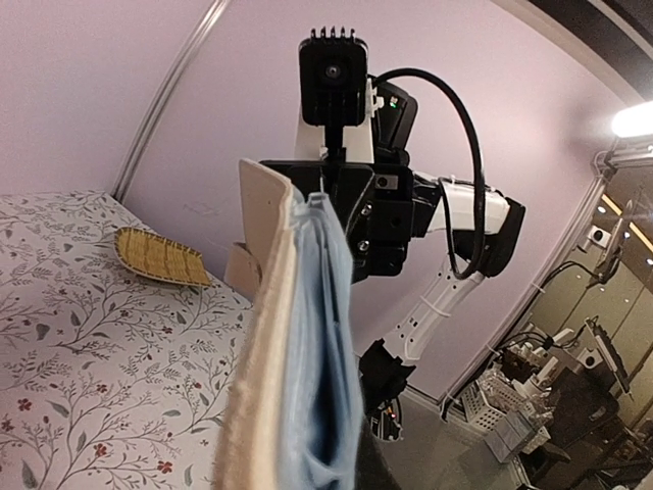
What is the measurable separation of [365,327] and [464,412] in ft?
1.263

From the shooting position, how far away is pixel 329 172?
0.190 meters

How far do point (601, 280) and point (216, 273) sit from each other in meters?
0.862

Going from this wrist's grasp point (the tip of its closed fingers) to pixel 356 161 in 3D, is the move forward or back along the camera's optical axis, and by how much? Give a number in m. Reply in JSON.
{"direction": "forward", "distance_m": 0.104}

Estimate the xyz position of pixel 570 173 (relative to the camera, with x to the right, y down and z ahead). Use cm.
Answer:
(58.3, -15.8, 66.6)

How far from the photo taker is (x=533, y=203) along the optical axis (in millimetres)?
694

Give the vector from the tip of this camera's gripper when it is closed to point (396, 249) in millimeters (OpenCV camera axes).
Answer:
(45, -46, 119)

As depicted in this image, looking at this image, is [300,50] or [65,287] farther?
[65,287]

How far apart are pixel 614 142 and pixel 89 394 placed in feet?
3.509

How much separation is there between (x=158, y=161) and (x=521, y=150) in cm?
89.4

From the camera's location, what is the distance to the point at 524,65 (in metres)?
0.651

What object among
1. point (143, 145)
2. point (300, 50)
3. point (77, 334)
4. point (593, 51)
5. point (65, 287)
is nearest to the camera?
point (300, 50)

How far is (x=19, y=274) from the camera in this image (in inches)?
14.97

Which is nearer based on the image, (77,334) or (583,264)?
(77,334)

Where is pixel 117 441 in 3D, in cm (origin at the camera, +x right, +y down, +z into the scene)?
(-22.3, 21.8, 28.8)

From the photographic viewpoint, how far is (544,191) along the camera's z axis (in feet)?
2.247

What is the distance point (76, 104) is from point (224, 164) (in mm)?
381

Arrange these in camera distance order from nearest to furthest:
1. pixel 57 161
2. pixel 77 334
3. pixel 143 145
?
pixel 77 334 → pixel 57 161 → pixel 143 145

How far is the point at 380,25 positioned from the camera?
696 millimetres

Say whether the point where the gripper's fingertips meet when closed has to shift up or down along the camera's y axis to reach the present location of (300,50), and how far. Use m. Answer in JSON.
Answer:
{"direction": "up", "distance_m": 0.146}

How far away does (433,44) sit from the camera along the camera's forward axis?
2.242ft

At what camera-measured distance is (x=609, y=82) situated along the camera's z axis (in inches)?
23.84

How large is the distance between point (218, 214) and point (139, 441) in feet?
1.934

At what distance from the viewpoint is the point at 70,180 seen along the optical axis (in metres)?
0.660

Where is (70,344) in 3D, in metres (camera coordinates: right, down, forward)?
(-0.328, 0.136, 0.356)

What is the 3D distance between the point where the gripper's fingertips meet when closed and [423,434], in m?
0.673

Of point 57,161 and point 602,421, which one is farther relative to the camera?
point 602,421
